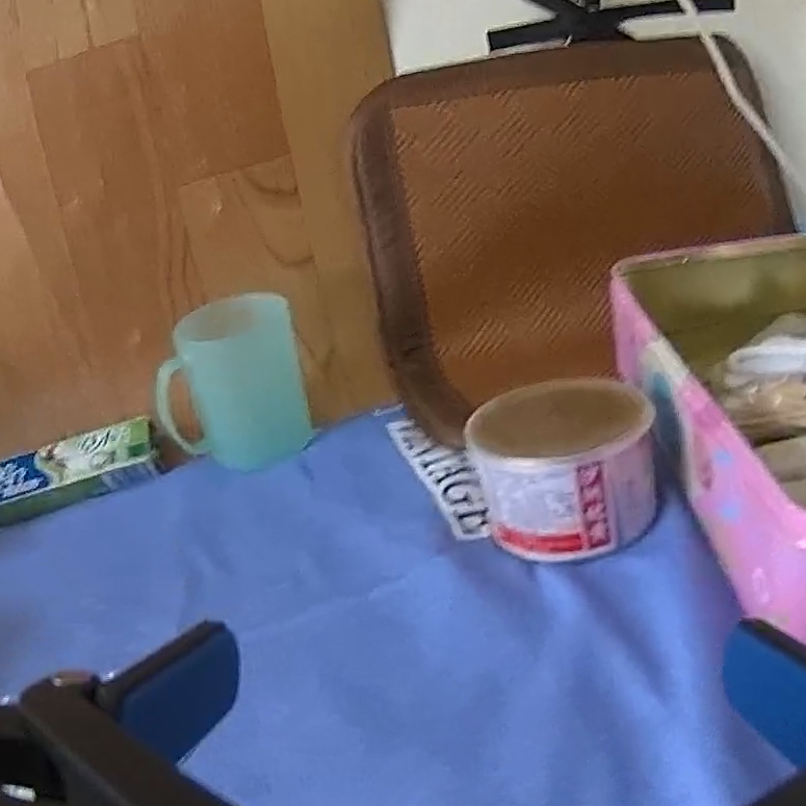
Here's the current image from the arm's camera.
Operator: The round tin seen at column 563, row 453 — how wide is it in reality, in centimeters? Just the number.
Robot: 7.6
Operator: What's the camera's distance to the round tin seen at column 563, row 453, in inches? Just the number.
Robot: 12.8
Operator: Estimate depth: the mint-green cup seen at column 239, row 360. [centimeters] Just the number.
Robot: 48.0
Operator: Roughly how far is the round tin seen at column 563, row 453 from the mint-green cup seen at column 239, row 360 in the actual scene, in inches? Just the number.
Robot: 10.0
